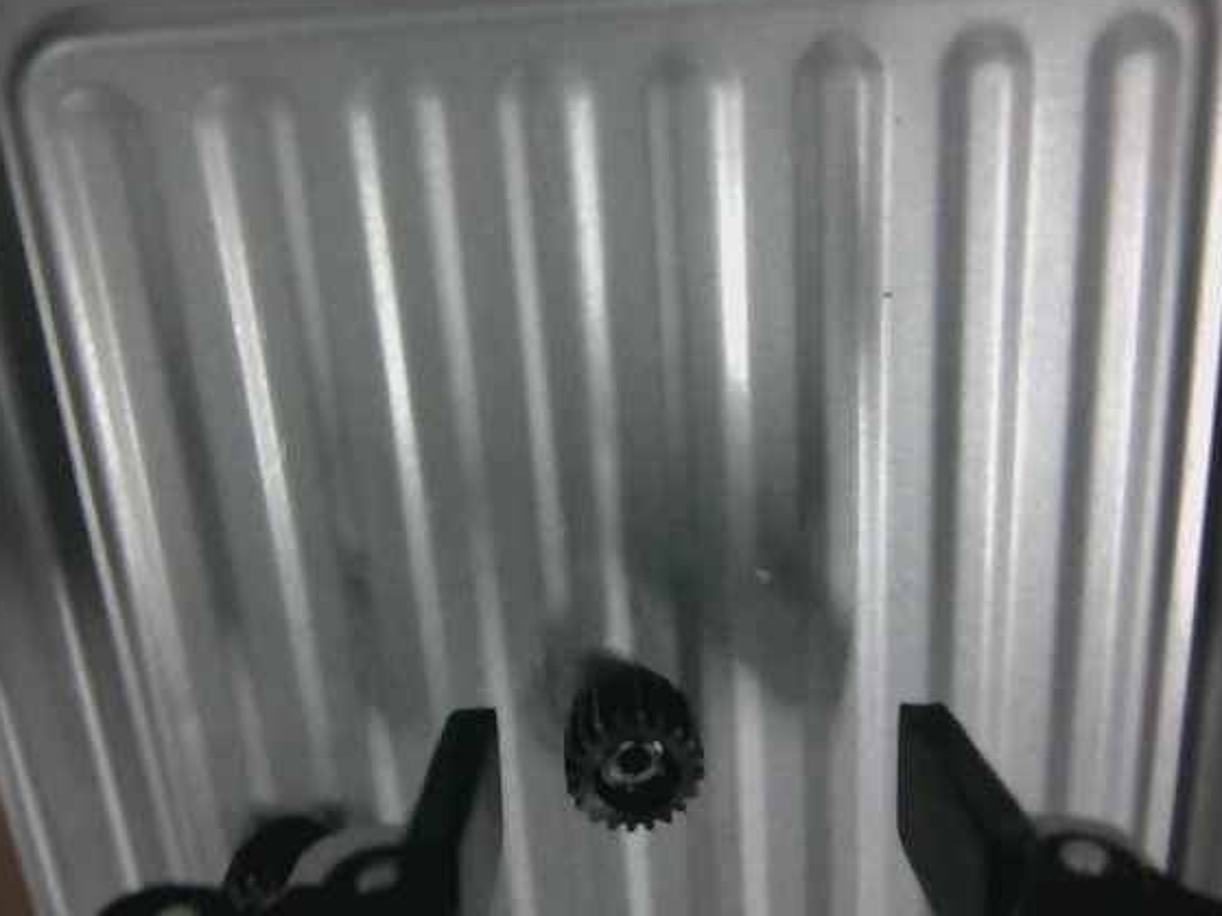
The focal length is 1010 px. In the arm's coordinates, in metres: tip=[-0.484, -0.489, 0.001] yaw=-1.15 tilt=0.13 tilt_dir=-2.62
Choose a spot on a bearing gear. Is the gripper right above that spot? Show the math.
Bearing gear: at (635, 755)
Spot straight below the gripper: (698, 764)
Offset right in the image: about -0.010 m
Offset up in the image: about 0.002 m
Image right, in the arm's axes = (cos(yaw), sin(yaw)) = (cos(-1.15), sin(-1.15)) = (0.408, -0.913)
Image up, in the arm's axes = (-sin(yaw), cos(yaw)) = (0.913, 0.408)
Move = offset right * image right + offset up * image up = -0.010 * (0.408, -0.913) + 0.002 * (0.913, 0.408) = (-0.002, 0.010) m
Target = tip + move = (-0.484, -0.489) + (-0.002, 0.010) = (-0.486, -0.479) m
Length of the move = sqrt((-0.002)^2 + 0.010^2) = 0.010 m
Lined up (within 0.02 m)? 0.010 < 0.02, so yes
